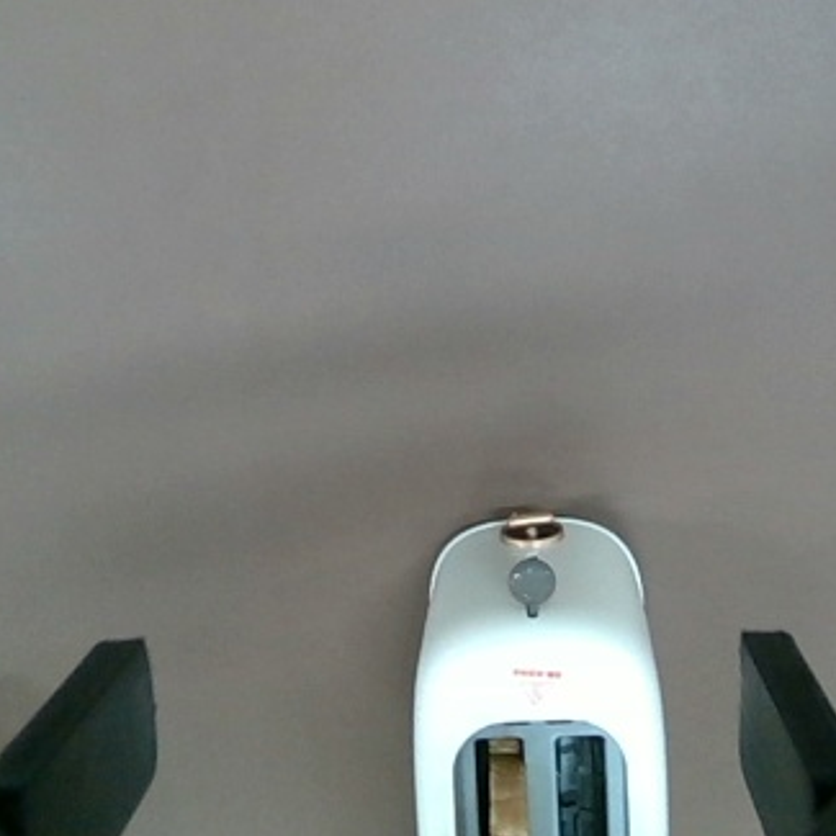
Query: Tell the distance of the fingers tips to the toaster at (538, 698). [cm]
Result: 36.3 centimeters
